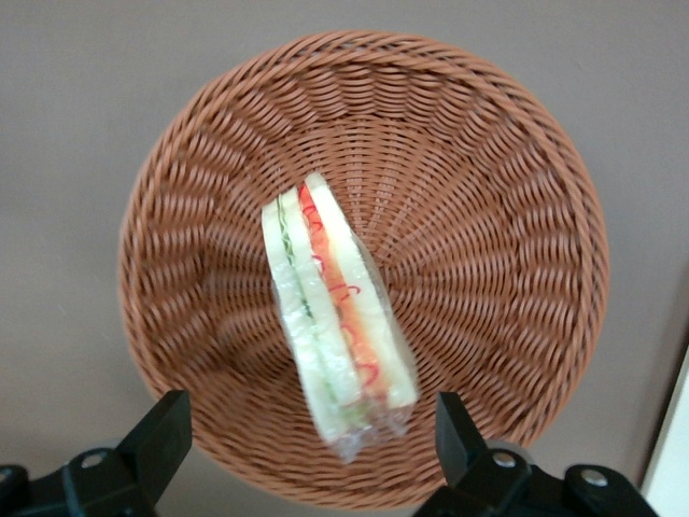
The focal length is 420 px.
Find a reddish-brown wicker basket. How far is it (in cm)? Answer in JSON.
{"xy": [486, 215], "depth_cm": 28.3}
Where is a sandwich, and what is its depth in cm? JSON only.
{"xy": [333, 324], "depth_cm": 19.1}
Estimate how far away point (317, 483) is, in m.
0.276
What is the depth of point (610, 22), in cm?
27.8
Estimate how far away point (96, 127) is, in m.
0.285
